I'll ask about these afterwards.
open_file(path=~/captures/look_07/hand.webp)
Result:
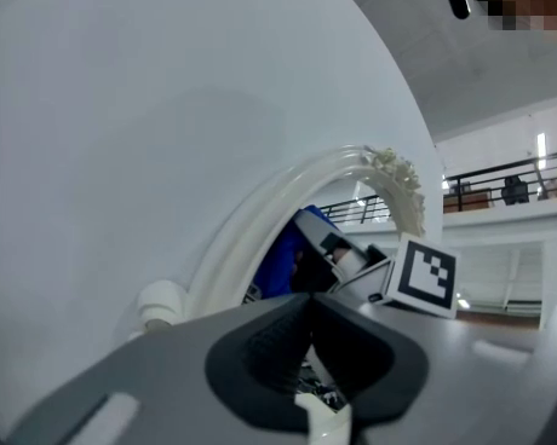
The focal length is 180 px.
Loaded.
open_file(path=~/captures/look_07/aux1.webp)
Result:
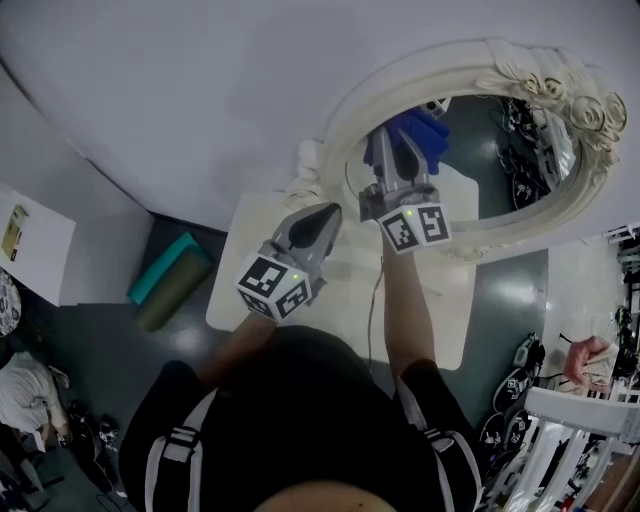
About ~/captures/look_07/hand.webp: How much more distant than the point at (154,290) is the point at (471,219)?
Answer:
1392 mm
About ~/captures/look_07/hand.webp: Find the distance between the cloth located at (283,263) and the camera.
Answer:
216 mm
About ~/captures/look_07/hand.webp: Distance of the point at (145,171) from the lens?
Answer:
179 mm
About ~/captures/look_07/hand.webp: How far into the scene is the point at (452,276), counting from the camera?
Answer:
112 mm
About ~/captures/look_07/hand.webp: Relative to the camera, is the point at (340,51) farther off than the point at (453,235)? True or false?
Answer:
False
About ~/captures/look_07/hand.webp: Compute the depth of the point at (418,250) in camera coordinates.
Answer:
130 mm
